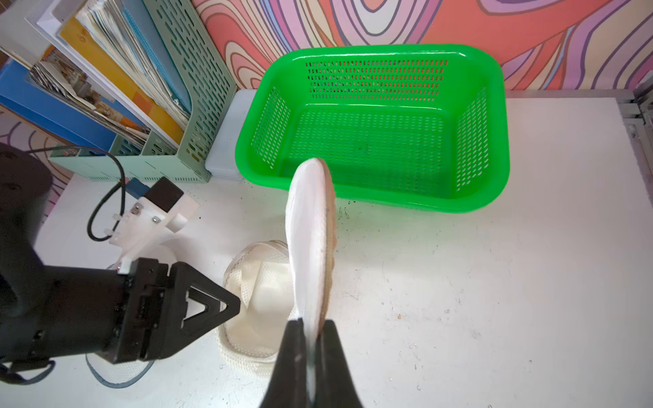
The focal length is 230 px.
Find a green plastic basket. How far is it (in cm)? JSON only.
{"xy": [398, 112], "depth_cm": 45.2}
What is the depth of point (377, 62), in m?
0.401
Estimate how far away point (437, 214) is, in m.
0.368
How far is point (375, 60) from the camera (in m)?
0.399
